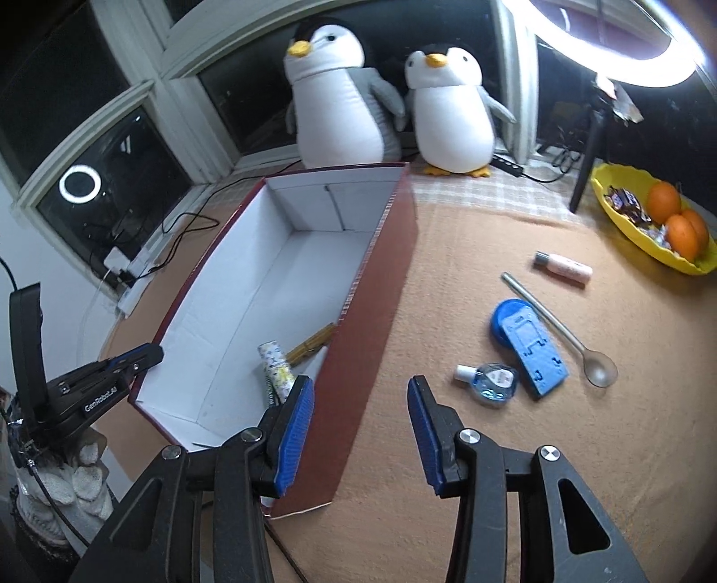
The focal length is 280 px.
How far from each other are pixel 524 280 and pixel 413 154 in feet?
1.056

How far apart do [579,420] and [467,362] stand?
125mm

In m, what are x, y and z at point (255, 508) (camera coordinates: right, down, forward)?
(-0.025, 0.048, 0.051)

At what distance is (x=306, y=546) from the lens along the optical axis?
0.579 feet

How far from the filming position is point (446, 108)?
287 millimetres

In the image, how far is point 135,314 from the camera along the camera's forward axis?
1.389ft

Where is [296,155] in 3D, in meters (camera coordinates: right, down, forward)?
(-0.142, -0.351, 0.544)

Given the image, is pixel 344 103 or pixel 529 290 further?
pixel 344 103

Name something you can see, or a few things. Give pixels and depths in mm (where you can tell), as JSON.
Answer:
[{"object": "small blue bottle", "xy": [490, 379], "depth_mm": 204}, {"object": "ring light stand", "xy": [587, 157]}, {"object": "blue stand", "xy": [529, 345], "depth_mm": 208}, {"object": "yellow bowl", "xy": [628, 224]}, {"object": "patterned tube", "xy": [275, 363], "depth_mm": 255}, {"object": "spoon", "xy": [559, 332], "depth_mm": 218}]

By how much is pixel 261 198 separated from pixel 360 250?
145 millimetres

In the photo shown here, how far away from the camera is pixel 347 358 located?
18.1 cm

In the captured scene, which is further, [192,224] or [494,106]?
[192,224]

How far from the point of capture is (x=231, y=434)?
0.249 metres

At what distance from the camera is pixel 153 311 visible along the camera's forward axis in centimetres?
40.6

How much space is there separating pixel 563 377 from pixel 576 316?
76 millimetres

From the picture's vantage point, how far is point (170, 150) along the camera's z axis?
50.5 centimetres

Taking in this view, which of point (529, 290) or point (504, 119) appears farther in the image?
point (504, 119)

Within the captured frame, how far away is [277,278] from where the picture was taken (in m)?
0.347
